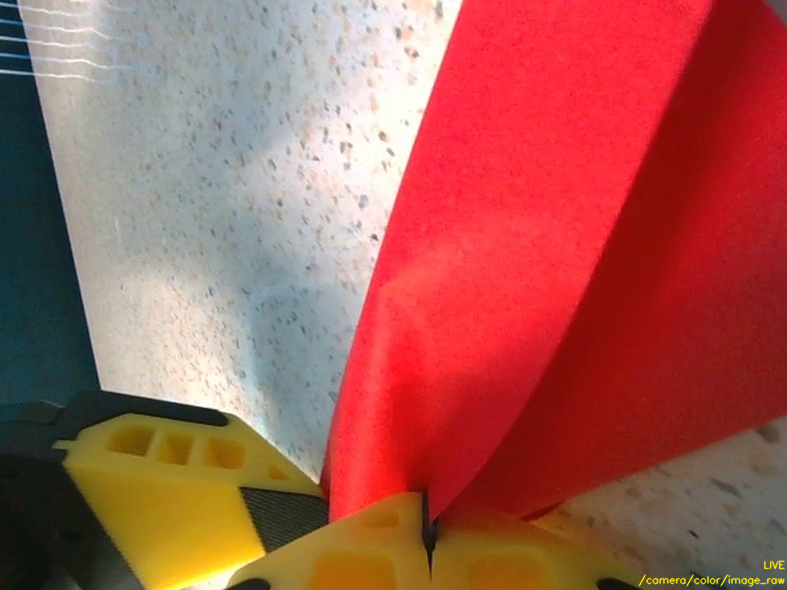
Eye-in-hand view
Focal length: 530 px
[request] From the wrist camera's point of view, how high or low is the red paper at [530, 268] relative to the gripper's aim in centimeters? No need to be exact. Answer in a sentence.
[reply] For the arm to point straight at the red paper at [530, 268], its up/down shift in the gripper's own frame is 5 centimeters up.
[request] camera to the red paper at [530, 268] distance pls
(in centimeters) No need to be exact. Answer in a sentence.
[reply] In camera coordinates, the red paper at [530, 268] has a depth of 7 centimeters.
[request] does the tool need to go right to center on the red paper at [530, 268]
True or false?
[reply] True
